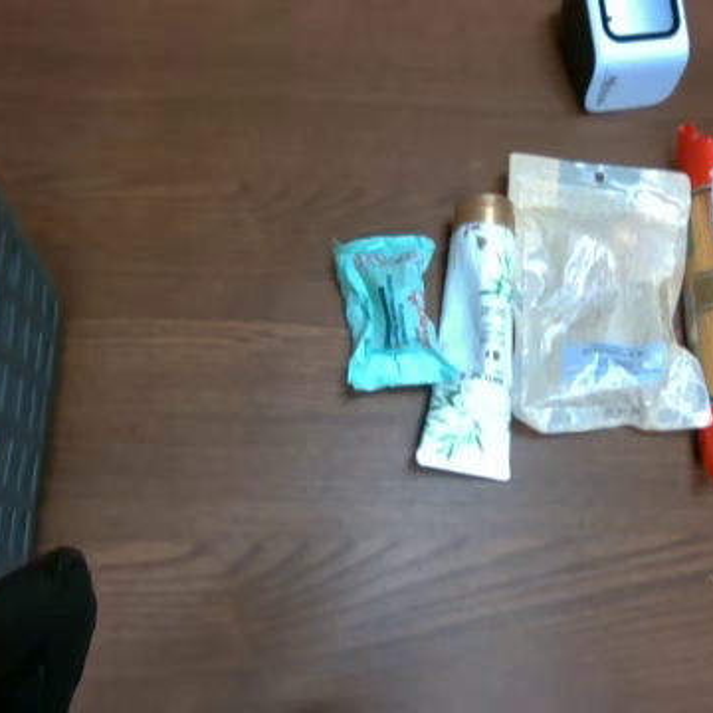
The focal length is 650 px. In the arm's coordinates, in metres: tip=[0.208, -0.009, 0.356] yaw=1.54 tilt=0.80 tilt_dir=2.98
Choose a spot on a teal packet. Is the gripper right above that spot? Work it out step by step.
Teal packet: pixel (381, 264)
Going straight down, the gripper lands at: (347, 582)
Error right in the picture ≈ 0.015 m
Error up in the picture ≈ 0.226 m
Picture right, in the arm's axes = (cos(yaw), sin(yaw)) = (cos(1.54), sin(1.54)) = (0.031, 1.000)
Picture up, in the arm's axes = (-sin(yaw), cos(yaw)) = (-1.000, 0.031)
Move = error right · picture right + error up · picture up = 0.015 · (0.031, 1.000) + 0.226 · (-1.000, 0.031) = (-0.226, 0.022) m
New position = tip + move = (0.208, -0.009) + (-0.226, 0.022) = (-0.018, 0.013) m
Distance to move = √((-0.226)² + 0.022²) = 0.227 m
Lined up (within 0.02 m)? 0.227 ≥ 0.02, so no
